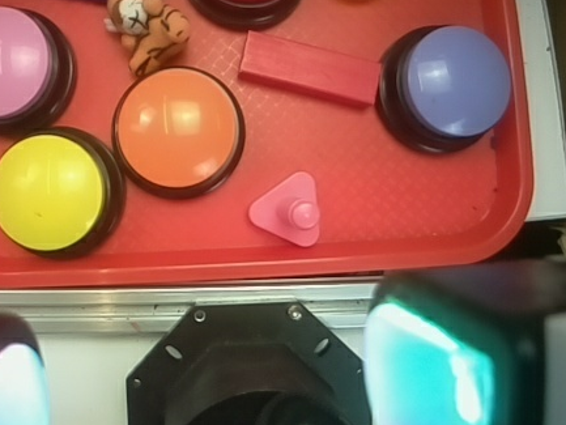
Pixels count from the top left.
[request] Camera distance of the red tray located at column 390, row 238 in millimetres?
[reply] 315mm
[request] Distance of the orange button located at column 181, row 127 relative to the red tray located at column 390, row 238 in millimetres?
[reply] 163mm
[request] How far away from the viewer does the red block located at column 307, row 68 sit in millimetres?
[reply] 287mm
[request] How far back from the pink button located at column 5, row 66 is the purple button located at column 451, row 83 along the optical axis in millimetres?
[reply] 43mm
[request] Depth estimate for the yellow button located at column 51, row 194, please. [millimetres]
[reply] 247mm
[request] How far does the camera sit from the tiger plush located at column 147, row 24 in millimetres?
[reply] 255mm
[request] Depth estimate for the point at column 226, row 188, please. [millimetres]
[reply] 293mm
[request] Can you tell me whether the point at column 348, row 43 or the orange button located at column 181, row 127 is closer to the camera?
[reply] The orange button located at column 181, row 127
